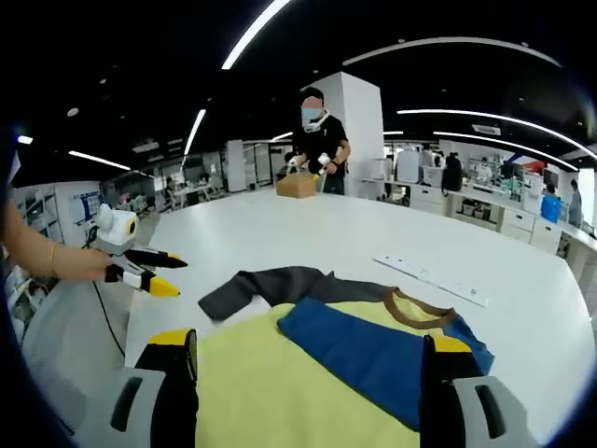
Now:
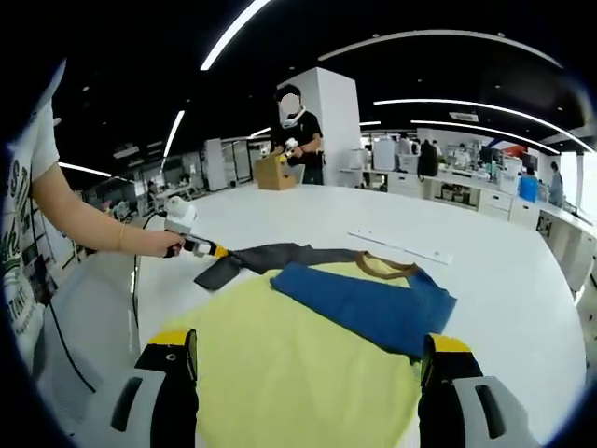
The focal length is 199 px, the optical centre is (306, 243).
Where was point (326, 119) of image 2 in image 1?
[349, 126]
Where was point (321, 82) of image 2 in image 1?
[345, 87]
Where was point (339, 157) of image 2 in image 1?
[361, 166]
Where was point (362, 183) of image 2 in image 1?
[383, 194]
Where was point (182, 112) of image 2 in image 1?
[203, 111]
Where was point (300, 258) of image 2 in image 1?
[319, 291]
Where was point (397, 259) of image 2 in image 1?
[432, 299]
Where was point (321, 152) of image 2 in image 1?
[344, 161]
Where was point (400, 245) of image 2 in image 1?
[434, 280]
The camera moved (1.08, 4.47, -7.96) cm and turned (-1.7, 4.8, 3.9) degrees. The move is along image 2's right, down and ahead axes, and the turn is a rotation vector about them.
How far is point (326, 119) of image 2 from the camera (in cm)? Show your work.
In image 1: (349, 126)
Lens distortion: too large to triangulate
Depth by eye ≈ 247.3 cm
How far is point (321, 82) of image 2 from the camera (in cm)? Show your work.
In image 1: (345, 87)
Lens distortion: too large to triangulate
Depth by eye ≈ 221.5 cm
